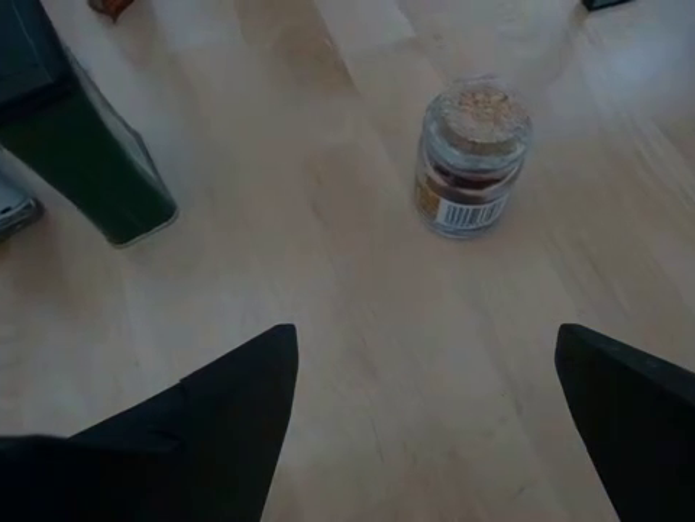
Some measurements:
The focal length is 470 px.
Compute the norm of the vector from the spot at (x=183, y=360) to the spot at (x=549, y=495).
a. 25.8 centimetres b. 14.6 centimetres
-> b. 14.6 centimetres
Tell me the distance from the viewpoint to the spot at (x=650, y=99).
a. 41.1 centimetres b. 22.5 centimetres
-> b. 22.5 centimetres
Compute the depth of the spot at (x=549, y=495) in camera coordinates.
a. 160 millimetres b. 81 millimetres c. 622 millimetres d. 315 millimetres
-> a. 160 millimetres
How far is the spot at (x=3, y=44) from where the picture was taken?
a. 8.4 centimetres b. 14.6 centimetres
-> b. 14.6 centimetres
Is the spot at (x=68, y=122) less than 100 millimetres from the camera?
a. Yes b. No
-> b. No
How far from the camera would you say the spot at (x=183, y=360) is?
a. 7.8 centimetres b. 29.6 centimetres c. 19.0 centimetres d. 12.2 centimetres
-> c. 19.0 centimetres
